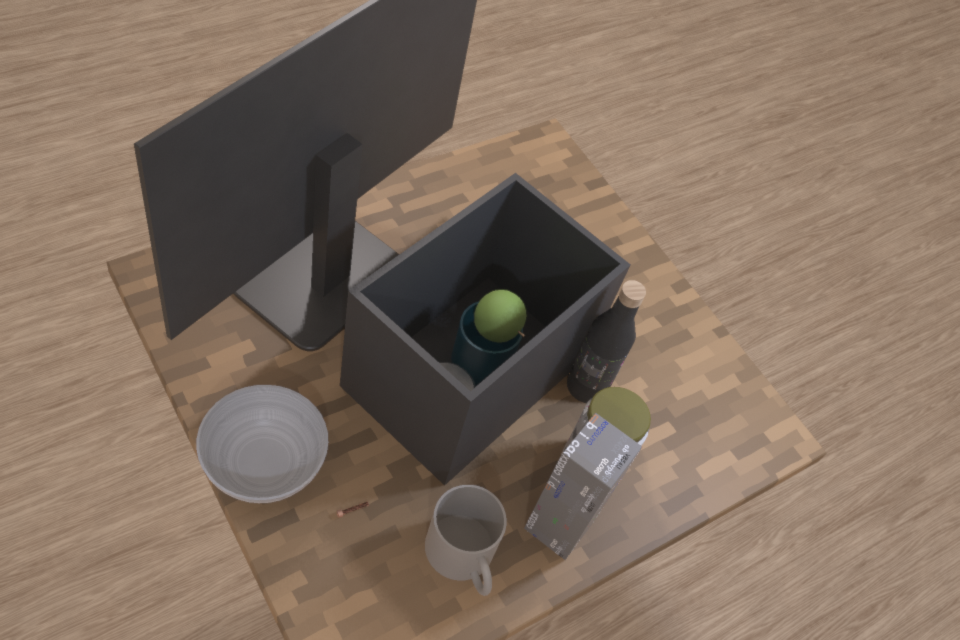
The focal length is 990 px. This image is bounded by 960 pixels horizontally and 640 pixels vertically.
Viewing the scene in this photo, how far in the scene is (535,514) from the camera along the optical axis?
122.1 centimetres

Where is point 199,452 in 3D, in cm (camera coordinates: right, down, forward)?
(-33.7, 15.9, 118.7)

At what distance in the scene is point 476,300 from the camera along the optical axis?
145.3 centimetres

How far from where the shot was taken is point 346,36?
3.567 feet

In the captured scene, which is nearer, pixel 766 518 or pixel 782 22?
pixel 766 518

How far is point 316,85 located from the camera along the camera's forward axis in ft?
3.607

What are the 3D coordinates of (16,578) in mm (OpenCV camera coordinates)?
(-874, 487, 1862)

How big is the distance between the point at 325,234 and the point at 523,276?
0.970 ft

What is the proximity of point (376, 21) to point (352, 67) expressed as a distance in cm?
5.9

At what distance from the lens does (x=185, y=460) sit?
2.050m

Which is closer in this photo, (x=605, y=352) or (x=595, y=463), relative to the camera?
(x=595, y=463)

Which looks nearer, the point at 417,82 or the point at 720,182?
the point at 417,82

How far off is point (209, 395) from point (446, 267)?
0.355 m

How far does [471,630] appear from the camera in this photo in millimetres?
1179

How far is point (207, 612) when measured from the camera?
1884 mm

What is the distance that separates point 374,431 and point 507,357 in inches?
7.96

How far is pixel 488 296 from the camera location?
129.7cm
